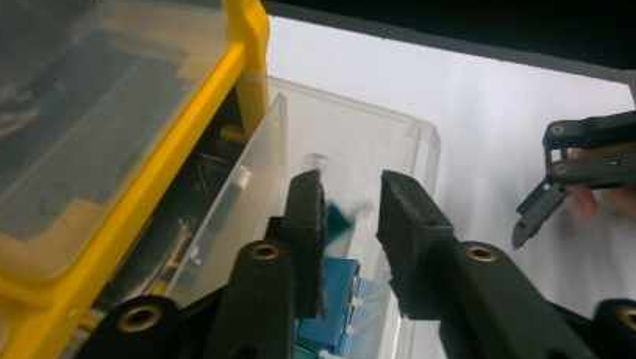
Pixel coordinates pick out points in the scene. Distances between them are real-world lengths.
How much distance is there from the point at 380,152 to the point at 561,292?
158mm

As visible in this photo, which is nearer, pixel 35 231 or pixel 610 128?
pixel 35 231

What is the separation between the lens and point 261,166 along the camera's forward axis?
175 mm

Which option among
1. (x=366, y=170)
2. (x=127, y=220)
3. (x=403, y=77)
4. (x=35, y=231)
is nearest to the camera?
(x=35, y=231)

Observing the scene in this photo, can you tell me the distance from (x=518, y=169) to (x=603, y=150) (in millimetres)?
96

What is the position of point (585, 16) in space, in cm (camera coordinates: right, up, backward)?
(85.5, 52.3, -106.5)

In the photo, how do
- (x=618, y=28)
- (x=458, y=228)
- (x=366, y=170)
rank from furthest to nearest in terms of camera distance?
(x=618, y=28) > (x=458, y=228) > (x=366, y=170)

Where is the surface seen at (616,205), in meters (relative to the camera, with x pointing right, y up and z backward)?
(0.188, -0.016, -0.210)

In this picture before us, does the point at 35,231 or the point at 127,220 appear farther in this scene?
the point at 127,220

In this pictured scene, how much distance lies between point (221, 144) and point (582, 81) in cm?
35.4

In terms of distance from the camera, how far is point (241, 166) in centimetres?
13.9

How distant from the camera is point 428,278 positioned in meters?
0.08

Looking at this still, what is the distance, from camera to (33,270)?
0.08 m

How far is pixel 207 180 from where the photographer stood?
0.24 m

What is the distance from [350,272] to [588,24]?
1374mm

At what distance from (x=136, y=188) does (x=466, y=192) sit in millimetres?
229

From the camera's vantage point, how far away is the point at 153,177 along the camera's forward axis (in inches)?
4.42

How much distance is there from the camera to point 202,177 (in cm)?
23.7

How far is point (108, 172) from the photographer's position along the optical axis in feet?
0.32

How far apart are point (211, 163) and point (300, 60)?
161 millimetres

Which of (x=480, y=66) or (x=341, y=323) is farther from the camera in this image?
(x=480, y=66)

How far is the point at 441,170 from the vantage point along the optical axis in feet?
0.89

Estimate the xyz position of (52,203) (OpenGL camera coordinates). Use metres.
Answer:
(-0.064, -0.006, -0.082)
